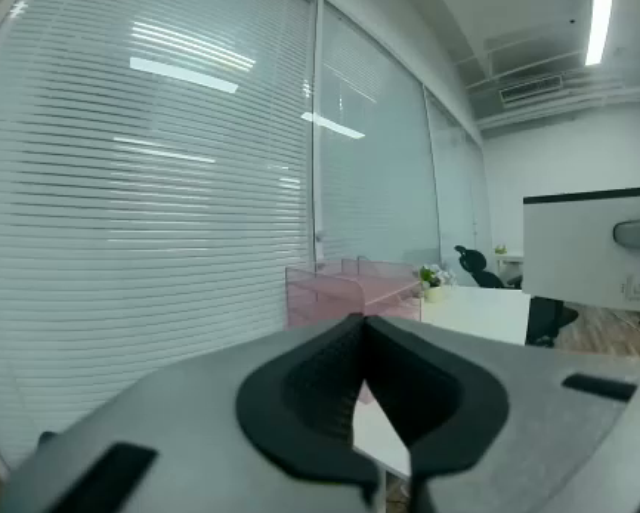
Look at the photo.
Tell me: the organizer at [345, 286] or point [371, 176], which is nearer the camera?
The organizer at [345, 286]
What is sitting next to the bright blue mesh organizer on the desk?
The mesh organizer is pink, not blue, and a small potted plant sits next to it.
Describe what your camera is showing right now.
Behind the dark gripper jaws is an office with blinds and glass panels on the left, a white desk holding a pink mesh organizer and a potted plant, and a black chair further back.
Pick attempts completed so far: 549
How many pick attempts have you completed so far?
I have completed 549 pick attempts so far.
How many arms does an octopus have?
An octopus has eight arms.
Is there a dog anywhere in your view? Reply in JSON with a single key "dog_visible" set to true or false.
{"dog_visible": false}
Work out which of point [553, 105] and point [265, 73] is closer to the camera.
Point [265, 73]
